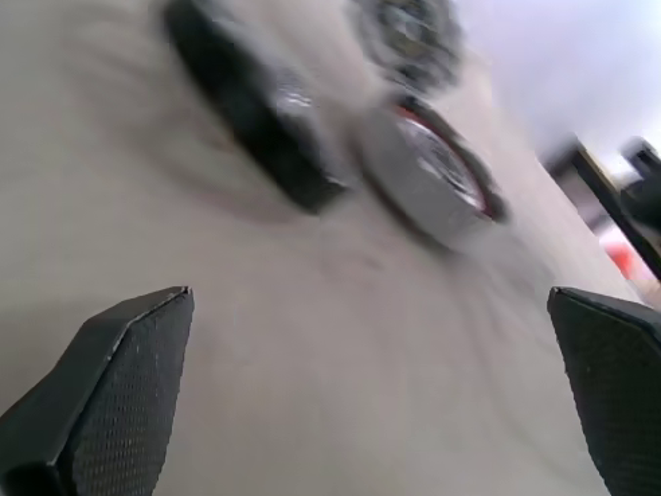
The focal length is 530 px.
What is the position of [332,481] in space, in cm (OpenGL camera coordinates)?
(0.0, -5.6, -12.5)

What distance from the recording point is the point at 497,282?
312 mm

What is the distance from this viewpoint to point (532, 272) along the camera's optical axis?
0.382 metres

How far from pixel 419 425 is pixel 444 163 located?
0.145m

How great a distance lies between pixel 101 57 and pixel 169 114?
0.083 ft

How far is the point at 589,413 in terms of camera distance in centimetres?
8.8

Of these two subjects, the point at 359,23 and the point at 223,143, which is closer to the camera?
the point at 223,143

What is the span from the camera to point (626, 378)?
0.251 ft

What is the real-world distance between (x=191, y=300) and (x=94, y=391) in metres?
0.039

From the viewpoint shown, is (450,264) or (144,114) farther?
(450,264)

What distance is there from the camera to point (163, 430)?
0.268 feet

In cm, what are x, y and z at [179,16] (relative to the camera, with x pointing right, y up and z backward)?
(-4.9, 7.4, -16.9)

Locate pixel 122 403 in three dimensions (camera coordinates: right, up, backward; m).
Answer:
(-0.027, -0.020, -0.067)

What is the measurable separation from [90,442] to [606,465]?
0.245 ft

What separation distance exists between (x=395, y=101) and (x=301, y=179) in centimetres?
12.0

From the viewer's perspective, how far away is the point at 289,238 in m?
0.174

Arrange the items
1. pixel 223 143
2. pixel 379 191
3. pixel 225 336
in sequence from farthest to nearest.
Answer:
pixel 379 191, pixel 223 143, pixel 225 336

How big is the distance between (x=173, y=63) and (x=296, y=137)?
53 mm

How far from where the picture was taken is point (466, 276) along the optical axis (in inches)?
11.11

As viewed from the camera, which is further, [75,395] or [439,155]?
[439,155]

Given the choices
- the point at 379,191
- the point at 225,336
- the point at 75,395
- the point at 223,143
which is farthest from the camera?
the point at 379,191

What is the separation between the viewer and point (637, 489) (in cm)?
7.4

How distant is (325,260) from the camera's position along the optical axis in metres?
0.183
